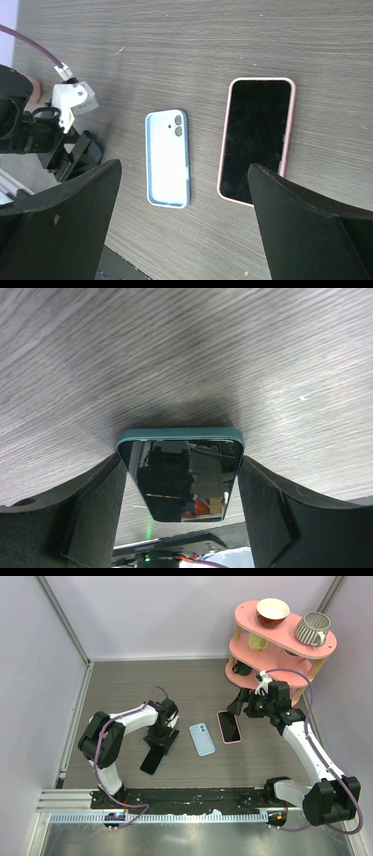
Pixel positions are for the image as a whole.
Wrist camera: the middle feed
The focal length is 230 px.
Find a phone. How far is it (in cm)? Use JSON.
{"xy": [180, 480], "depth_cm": 14.5}
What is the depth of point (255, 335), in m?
0.088
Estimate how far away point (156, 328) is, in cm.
8.4
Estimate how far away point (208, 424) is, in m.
0.128
